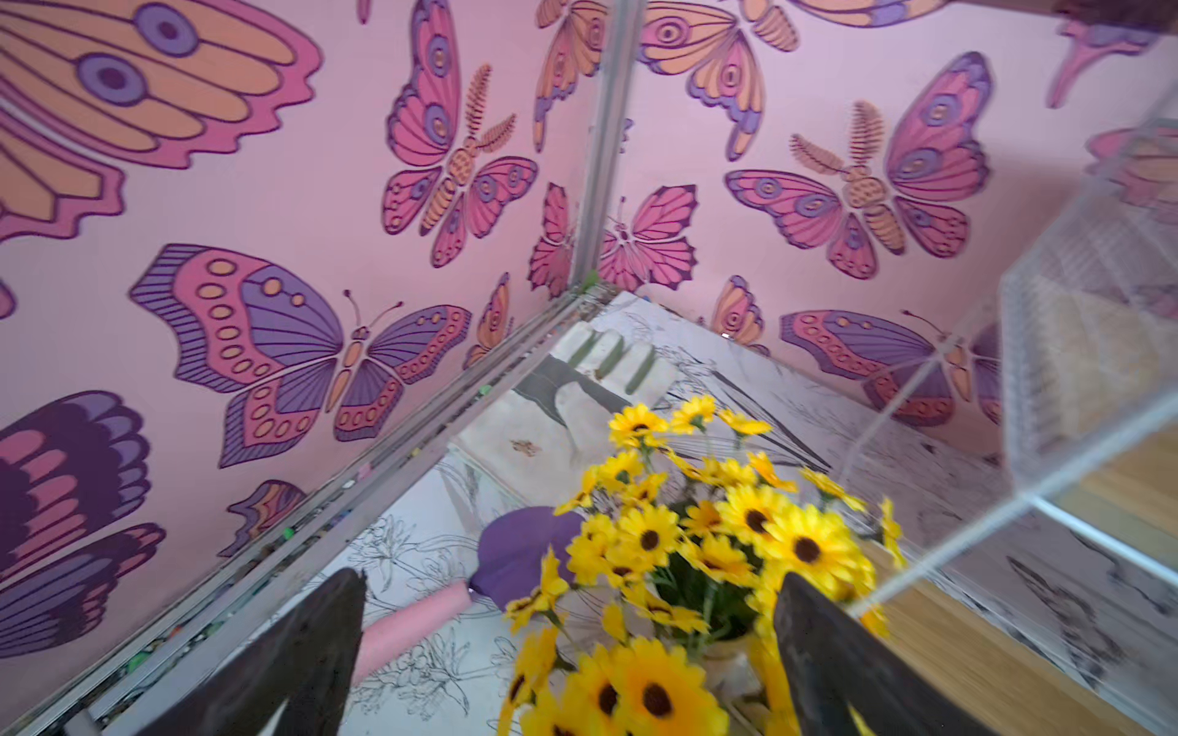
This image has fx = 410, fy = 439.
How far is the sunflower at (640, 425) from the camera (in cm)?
28.1
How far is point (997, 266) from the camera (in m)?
0.42
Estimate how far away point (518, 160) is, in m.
0.46
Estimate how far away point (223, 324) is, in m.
0.27
